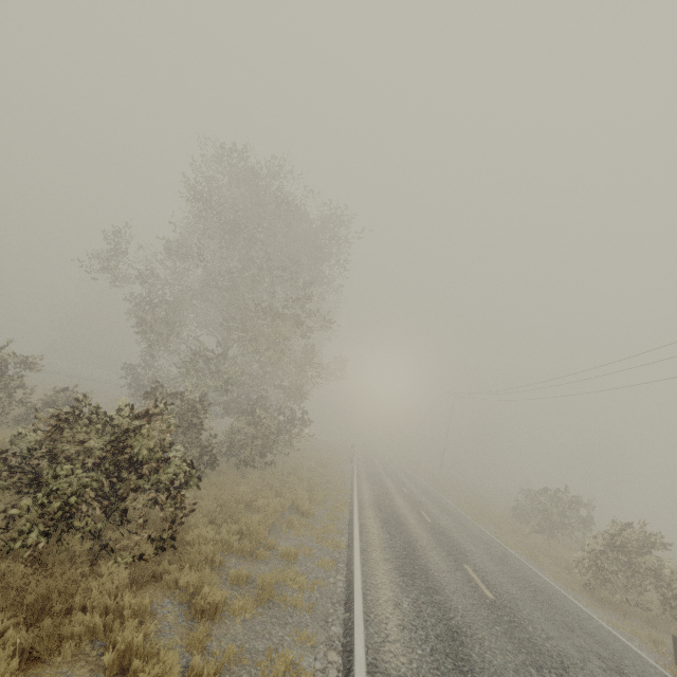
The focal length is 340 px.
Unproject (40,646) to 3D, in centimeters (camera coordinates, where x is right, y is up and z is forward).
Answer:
(-370, -384, 421)

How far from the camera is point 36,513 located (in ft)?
18.1

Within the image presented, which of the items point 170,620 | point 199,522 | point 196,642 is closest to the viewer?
point 196,642

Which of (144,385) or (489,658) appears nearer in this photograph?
(489,658)

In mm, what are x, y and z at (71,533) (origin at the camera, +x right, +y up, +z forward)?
(-4636, -3387, 5875)

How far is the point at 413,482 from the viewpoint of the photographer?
30391 millimetres

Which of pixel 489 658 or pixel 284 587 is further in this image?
pixel 284 587

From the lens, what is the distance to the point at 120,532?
665 cm

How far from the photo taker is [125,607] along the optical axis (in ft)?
16.6

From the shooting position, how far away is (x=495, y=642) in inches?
266

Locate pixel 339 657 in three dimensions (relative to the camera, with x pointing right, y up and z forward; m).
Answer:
(0.01, -5.15, 5.46)

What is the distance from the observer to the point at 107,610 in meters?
5.06

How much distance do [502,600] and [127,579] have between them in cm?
905

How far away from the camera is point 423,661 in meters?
5.62

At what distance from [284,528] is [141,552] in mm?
4961

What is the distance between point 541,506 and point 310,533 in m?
16.4

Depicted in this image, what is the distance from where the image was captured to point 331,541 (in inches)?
424

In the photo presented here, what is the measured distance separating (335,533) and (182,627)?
23.4 feet

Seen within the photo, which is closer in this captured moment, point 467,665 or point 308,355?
point 467,665

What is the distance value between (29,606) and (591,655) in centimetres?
1057

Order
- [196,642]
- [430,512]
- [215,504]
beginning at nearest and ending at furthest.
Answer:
[196,642]
[215,504]
[430,512]

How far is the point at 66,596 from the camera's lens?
4855 mm
